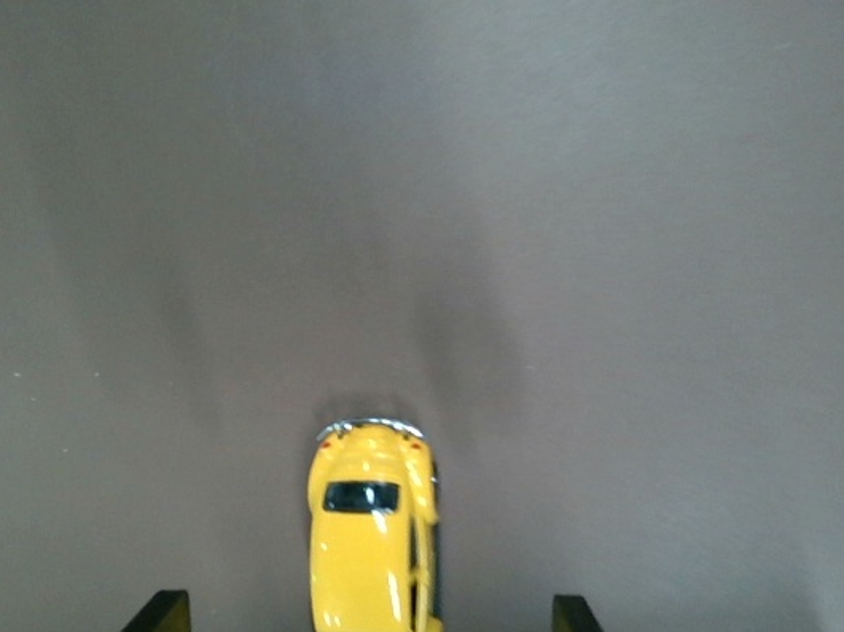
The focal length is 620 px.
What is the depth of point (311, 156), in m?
0.221
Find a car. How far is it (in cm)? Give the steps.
Position in the image: (371, 580)
Edge pixels: (310, 567), (437, 562)
Apparent size = sqrt((437 - 310)^2 + (567 - 562)^2) = 127 px
Actual size ≈ 4.1 cm
Distance = focal length * actual size / apparent size = 620 * 4.1 / 127 = 20.0 cm
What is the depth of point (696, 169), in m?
0.202
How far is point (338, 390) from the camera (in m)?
0.229
